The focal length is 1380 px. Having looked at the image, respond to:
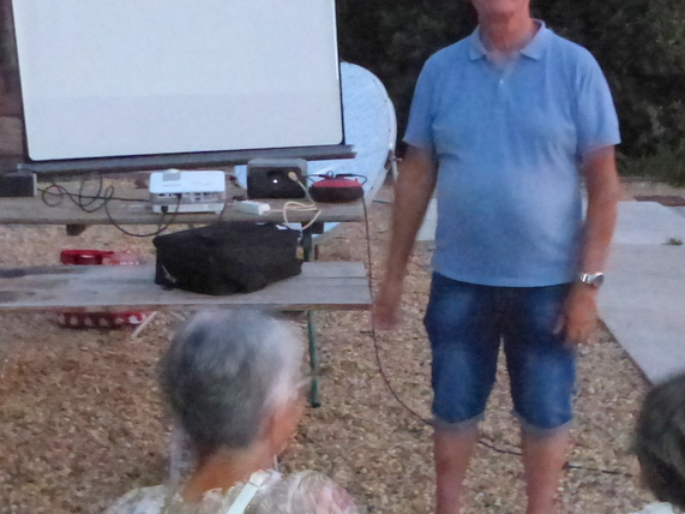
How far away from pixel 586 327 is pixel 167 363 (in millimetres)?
1465

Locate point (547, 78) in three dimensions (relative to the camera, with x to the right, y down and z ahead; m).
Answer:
(0.44, -0.38, 3.00)

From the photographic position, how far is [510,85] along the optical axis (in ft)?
9.89

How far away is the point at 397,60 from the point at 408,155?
871 cm

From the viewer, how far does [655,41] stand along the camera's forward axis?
37.2 ft

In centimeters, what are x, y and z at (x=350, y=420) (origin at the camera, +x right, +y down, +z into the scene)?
(3, 56, 467)

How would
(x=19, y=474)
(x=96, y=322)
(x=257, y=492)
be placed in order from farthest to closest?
(x=96, y=322) > (x=19, y=474) > (x=257, y=492)

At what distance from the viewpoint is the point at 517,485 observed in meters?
4.04

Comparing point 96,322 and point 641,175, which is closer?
point 96,322

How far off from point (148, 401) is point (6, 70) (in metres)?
10.1

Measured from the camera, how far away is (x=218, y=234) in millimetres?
3606

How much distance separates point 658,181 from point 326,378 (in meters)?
6.18

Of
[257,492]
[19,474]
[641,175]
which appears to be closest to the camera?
[257,492]

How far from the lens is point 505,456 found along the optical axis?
169 inches

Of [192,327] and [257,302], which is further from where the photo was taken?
[257,302]

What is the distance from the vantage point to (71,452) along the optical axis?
434 cm

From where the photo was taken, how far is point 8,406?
15.7 feet

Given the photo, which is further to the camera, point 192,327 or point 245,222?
point 245,222

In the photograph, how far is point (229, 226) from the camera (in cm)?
374

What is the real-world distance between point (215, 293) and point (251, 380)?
72.1 inches

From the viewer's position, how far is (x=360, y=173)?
574 centimetres

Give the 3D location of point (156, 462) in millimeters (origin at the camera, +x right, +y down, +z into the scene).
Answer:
(-572, 635, 4260)

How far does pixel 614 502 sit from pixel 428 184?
124 cm
